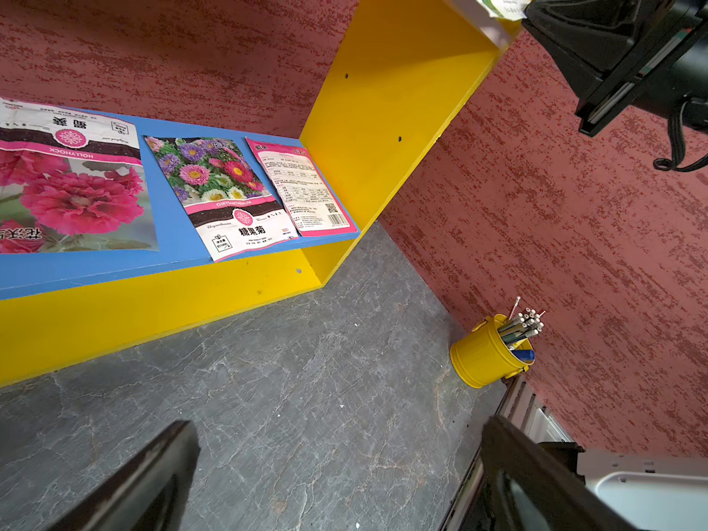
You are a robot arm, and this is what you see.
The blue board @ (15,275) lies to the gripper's left.
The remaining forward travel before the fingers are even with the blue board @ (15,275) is 116 mm.
